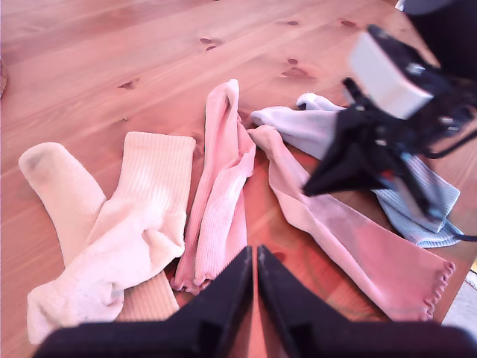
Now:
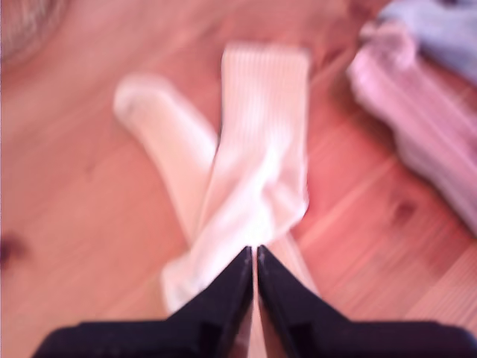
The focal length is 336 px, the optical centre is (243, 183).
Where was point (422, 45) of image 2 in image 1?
[283, 135]
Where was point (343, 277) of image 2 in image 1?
hidden
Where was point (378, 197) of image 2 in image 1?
hidden
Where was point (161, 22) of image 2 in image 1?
[76, 120]
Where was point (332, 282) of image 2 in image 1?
hidden
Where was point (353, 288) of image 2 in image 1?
hidden
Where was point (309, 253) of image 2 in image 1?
hidden
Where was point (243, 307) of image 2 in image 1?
on the gripper
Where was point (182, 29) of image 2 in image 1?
[94, 125]
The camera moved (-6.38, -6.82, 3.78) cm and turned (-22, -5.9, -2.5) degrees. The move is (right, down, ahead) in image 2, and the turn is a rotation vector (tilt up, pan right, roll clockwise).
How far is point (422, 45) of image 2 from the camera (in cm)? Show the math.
In image 1: (283, 135)
Lens distortion: small
Without the rotation = (283, 135) rotated by (22, 5.9, 2.5) degrees = (333, -12)
Parallax in x = 333 - 422 = -89 px
Pixels from centre = 333 - 243 = 90 px
Depth = (focal length * move right - pixels from centre * move ahead) / parallax = (336 * (-6.38) - 90 * 3.78) / (-89) = (-2143.68 - 340.2) / (-89) = -2483.88 / (-89) = 27.9 cm
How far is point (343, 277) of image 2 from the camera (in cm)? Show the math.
In image 1: hidden, so can't triangulate
Depth by eye: about 24.5 cm
